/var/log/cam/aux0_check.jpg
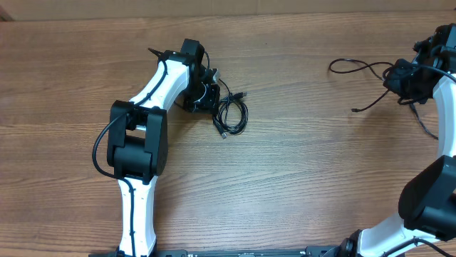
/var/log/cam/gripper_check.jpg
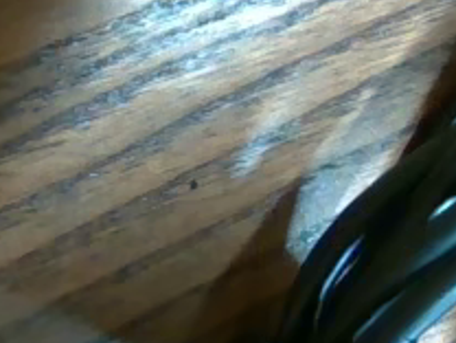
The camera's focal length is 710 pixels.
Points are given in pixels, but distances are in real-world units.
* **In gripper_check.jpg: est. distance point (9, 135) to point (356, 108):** 3.9 cm.
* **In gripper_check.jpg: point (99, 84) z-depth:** 7.4 cm.
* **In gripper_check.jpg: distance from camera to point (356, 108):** 8.5 cm.
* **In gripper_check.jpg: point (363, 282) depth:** 8.1 cm.
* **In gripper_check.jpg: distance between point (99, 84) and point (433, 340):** 6.7 cm.
